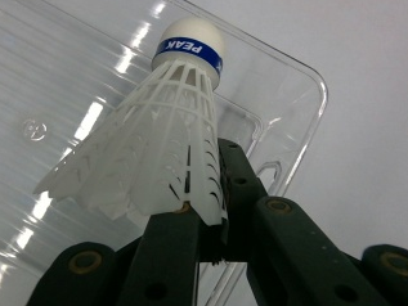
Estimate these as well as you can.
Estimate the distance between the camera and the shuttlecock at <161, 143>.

approx. 0.083 metres

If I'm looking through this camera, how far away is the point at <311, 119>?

approx. 0.189 metres

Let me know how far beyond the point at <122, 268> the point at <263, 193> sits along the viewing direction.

approx. 0.023 metres

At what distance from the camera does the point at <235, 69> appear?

approx. 0.185 metres

